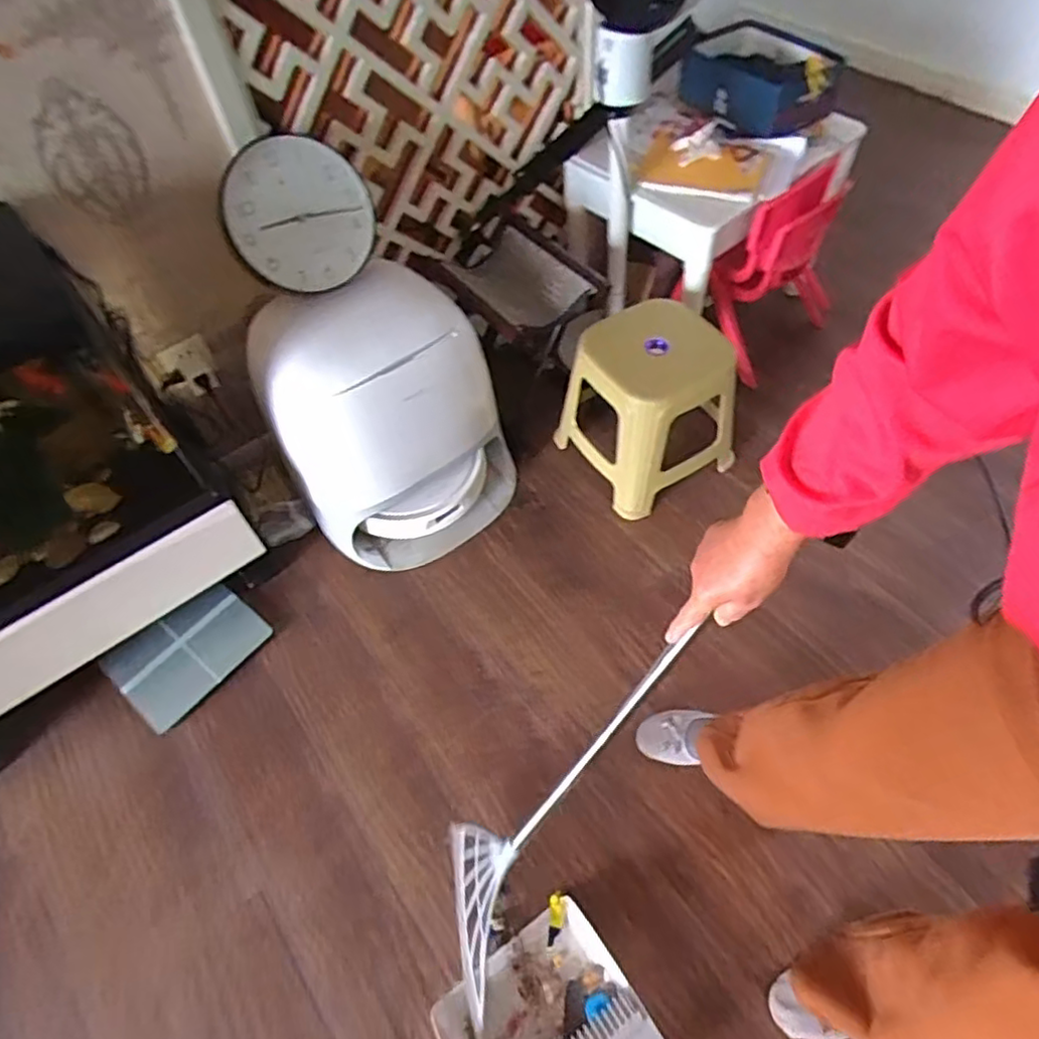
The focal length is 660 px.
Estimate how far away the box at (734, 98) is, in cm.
129.0
